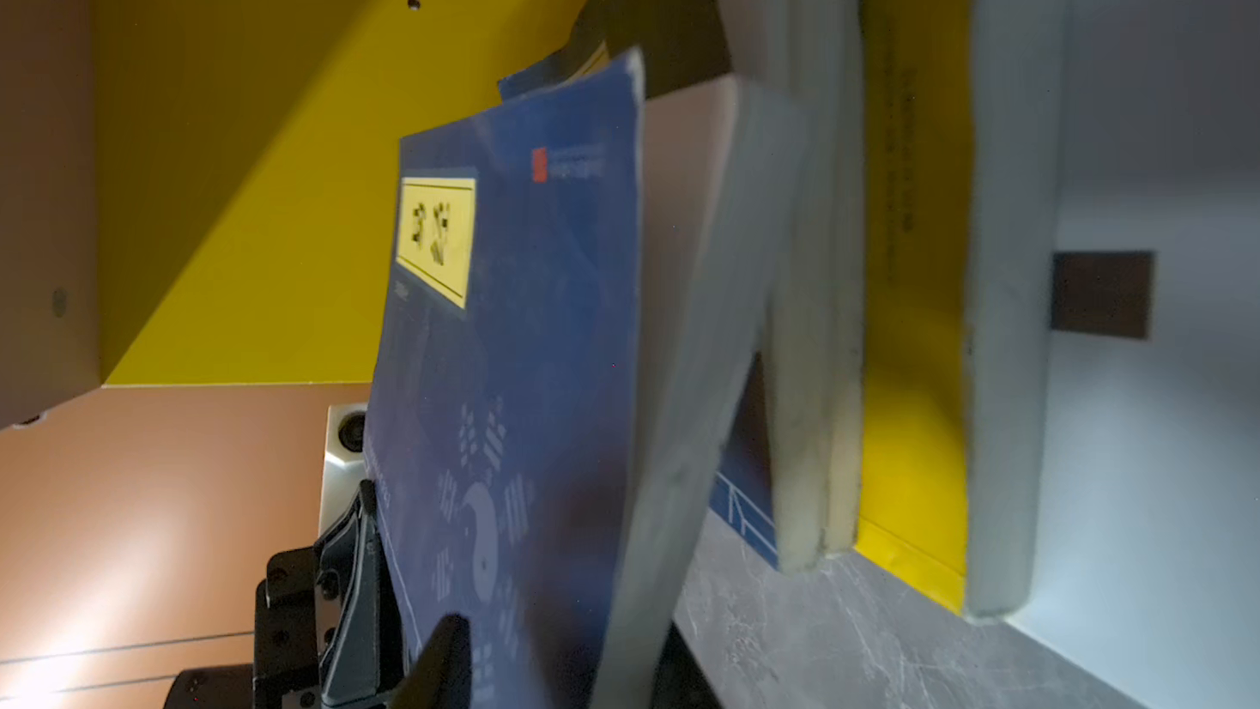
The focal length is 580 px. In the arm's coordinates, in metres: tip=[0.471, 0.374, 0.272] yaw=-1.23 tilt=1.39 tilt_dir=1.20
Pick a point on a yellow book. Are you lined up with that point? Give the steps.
Yellow book: pixel (915, 260)
Where the gripper would land, going straight down: (544, 642)
Error right in the picture ≈ 0.020 m
Error up in the picture ≈ 0.059 m
Picture right, in the arm's axes = (cos(yaw), sin(yaw)) = (cos(-1.23), sin(-1.23)) = (0.334, -0.942)
Picture up, in the arm's axes = (-sin(yaw), cos(yaw)) = (0.942, 0.334)
Move = error right * picture right + error up * picture up = 0.020 * (0.334, -0.942) + 0.059 * (0.942, 0.334) = (0.062, 0.001) m
New position = tip + move = (0.471, 0.374) + (0.062, 0.001) = (0.533, 0.375) m
Length of the move = sqrt(0.062^2 + 0.001^2) = 0.062 m
Lined up (within 0.02 m)? 0.062 >= 0.02, so no
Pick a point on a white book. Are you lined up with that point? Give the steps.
White book: pixel (1014, 260)
Where the gripper would land, going straight down: (544, 642)
Error right in the picture ≈ 0.031 m
Error up in the picture ≈ 0.056 m
Picture right, in the arm's axes = (cos(yaw), sin(yaw)) = (cos(-1.23), sin(-1.23)) = (0.334, -0.942)
Picture up, in the arm's axes = (-sin(yaw), cos(yaw)) = (0.942, 0.334)
Move = error right * picture right + error up * picture up = 0.031 * (0.334, -0.942) + 0.056 * (0.942, 0.334) = (0.063, -0.010) m
New position = tip + move = (0.471, 0.374) + (0.063, -0.010) = (0.534, 0.364) m
Length of the move = sqrt(0.063^2 + (-0.010)^2) = 0.064 m
Lined up (within 0.02 m)? 0.064 >= 0.02, so no
